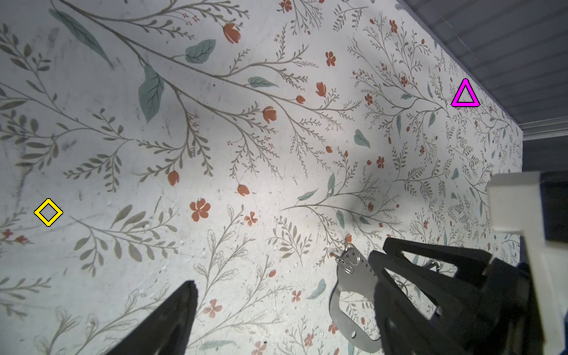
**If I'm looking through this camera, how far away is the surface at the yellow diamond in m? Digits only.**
0.125

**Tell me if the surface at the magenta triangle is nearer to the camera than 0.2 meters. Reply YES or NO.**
NO

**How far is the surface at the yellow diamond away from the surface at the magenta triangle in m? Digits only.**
0.622

